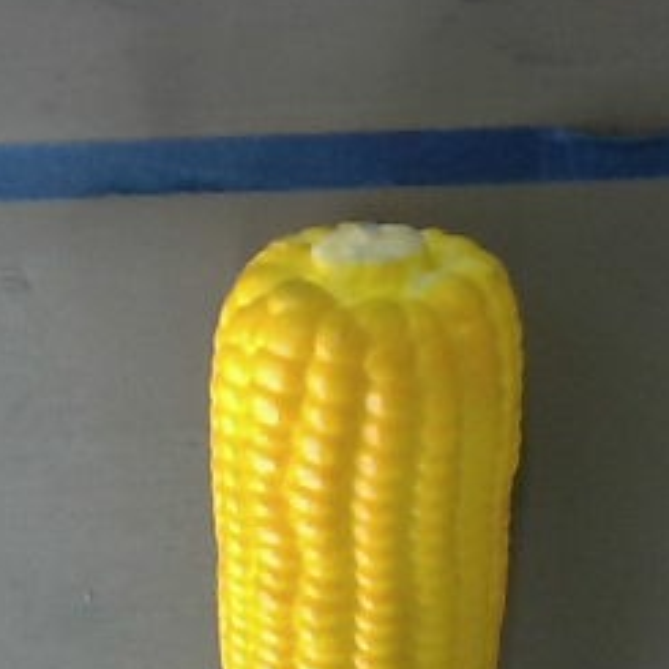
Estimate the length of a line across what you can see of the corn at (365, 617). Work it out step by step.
Physical span ≈ 4.6 cm
Edge pixels: (219, 617), (498, 617)
Span in pixels = 498 - 219 = 279 px
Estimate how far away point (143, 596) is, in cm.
24.8
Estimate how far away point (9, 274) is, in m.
0.220
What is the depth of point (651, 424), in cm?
23.3
